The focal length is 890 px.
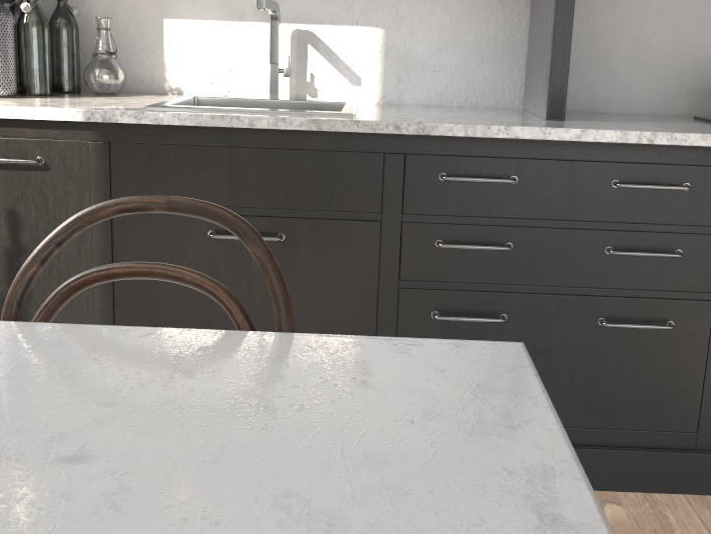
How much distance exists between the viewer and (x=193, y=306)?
2269mm

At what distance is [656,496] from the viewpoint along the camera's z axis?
2.33 meters

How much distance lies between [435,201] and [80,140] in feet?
2.90

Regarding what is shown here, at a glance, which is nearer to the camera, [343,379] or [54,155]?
[343,379]

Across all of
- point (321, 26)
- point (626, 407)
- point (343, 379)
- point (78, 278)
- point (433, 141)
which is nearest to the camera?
point (343, 379)

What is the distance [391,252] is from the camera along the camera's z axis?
2.22 metres

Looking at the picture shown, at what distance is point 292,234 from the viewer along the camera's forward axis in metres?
2.22

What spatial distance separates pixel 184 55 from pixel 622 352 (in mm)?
1554

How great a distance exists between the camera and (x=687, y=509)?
89.2 inches

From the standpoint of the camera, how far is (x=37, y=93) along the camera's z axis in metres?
2.46

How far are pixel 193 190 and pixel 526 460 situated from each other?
157 centimetres

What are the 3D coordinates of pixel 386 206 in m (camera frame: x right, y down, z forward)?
(0.08, -0.15, 2.19)

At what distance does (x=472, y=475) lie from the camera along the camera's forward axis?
74 cm

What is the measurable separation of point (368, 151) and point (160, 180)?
52 cm

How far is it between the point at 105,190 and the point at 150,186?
0.11 m

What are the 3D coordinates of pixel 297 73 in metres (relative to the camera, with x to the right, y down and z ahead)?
(-0.18, -0.59, 2.71)

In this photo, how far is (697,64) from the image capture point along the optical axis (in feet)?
8.76

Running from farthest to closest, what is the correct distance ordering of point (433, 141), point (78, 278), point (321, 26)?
point (321, 26) > point (433, 141) > point (78, 278)

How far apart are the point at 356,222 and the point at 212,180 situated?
0.37 metres

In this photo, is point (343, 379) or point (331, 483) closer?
point (331, 483)

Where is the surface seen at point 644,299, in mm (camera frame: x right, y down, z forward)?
(731, 82, 2230)

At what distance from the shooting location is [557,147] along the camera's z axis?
7.03 ft
